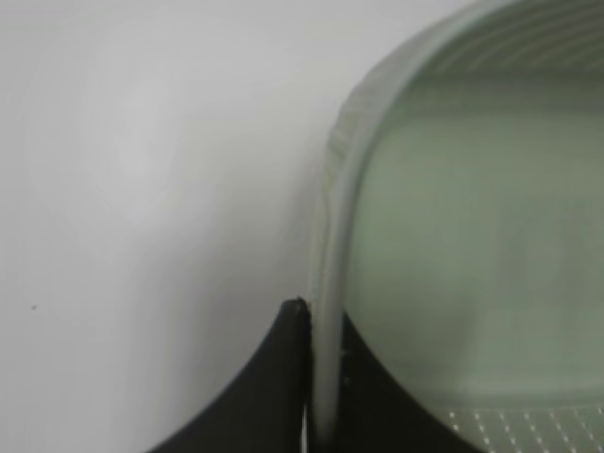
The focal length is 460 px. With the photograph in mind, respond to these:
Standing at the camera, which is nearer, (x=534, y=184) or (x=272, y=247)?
(x=534, y=184)

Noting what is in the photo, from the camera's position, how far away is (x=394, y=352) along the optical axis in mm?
206

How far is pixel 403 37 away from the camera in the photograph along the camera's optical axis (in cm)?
27.2

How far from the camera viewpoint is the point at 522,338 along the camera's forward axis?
0.698 ft

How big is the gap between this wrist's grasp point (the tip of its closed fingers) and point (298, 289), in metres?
0.151

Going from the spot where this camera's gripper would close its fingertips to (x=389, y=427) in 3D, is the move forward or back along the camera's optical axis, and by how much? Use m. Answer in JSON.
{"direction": "back", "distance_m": 0.053}

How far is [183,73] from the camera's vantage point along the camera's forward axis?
0.247 m

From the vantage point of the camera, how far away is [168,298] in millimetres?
254

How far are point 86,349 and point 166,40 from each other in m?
0.168

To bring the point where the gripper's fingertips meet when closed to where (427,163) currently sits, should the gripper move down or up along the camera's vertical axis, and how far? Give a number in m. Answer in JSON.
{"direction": "up", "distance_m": 0.052}

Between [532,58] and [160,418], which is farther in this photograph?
[160,418]

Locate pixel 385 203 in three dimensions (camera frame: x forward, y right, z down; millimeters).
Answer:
(197, 35, -3)

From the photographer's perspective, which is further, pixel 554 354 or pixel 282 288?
pixel 282 288

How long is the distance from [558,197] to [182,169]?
18.3 centimetres

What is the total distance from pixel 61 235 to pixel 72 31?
10.2 centimetres

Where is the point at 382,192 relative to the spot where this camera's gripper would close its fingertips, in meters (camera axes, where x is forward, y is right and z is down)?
(0.076, 0.032, -0.039)

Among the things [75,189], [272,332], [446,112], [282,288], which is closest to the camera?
[272,332]

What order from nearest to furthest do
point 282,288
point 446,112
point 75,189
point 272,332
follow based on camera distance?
point 272,332 → point 446,112 → point 75,189 → point 282,288

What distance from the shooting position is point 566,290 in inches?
8.30

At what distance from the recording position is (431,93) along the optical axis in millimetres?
193

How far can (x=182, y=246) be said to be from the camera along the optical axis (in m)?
0.254

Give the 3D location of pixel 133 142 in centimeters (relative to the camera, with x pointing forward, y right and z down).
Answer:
(24.4, -8.8, -3.6)

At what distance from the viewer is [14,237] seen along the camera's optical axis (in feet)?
0.770

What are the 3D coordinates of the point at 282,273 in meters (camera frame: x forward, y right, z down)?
(0.268, -0.011, 0.036)

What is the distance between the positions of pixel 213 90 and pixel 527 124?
15.5 centimetres

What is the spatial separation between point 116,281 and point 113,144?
2.83 inches
